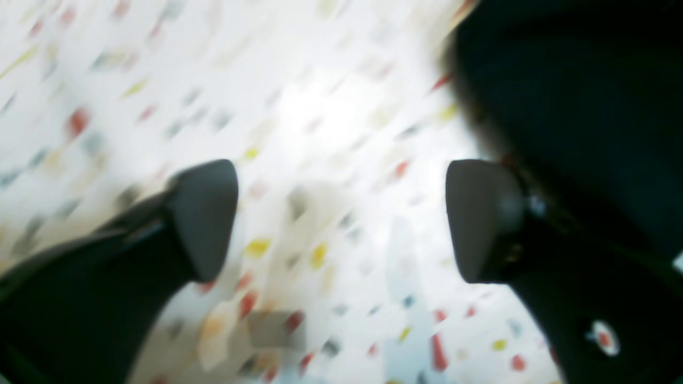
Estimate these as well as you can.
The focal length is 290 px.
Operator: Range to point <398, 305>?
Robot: 6.4 in
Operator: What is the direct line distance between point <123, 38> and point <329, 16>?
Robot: 4.3 in
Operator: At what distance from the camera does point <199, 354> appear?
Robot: 5.8 in
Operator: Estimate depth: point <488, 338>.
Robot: 6.6 in
